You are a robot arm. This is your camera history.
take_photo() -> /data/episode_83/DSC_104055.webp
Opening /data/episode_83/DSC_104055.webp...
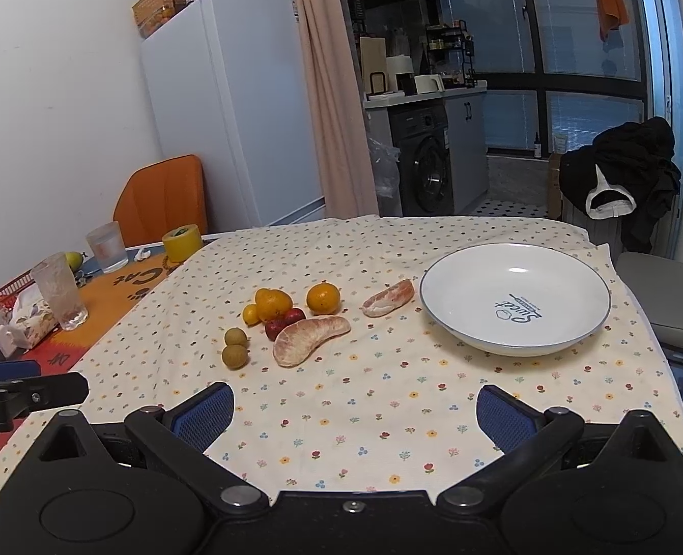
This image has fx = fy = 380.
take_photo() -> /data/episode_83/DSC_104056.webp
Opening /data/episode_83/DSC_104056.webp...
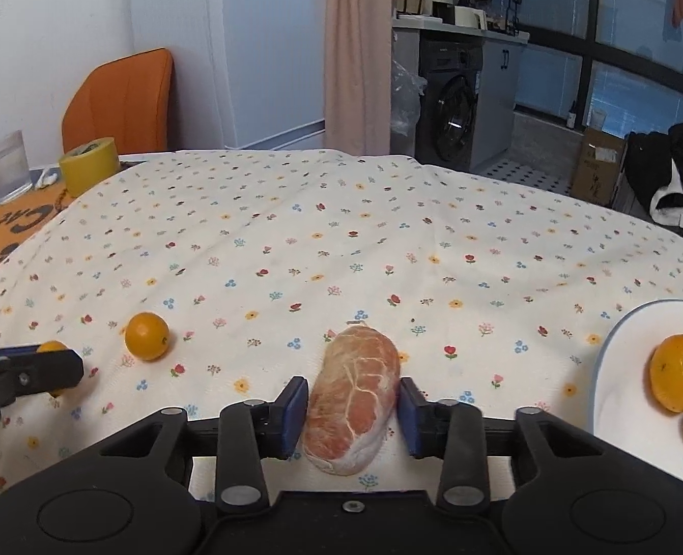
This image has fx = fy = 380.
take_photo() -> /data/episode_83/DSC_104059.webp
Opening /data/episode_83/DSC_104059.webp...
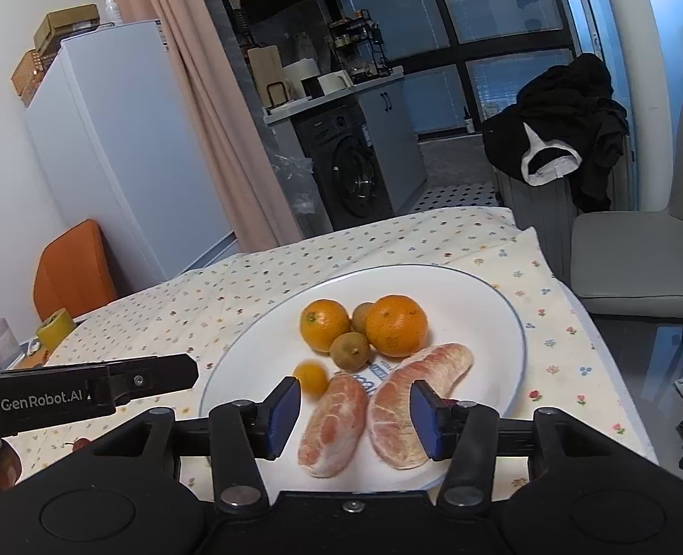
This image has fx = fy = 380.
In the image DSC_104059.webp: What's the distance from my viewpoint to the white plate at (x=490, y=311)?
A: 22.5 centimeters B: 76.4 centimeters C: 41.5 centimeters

A

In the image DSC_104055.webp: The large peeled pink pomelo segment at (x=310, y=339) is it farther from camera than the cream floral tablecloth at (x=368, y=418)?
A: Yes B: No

A

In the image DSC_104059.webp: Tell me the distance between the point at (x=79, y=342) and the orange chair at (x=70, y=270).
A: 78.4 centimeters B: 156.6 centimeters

A

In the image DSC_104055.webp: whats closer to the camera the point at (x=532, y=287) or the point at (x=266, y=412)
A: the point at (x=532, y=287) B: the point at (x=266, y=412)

B

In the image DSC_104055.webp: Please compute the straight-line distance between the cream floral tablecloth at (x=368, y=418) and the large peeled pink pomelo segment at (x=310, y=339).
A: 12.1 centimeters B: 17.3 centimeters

A

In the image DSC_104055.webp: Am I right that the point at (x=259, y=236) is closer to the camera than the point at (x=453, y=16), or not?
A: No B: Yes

B

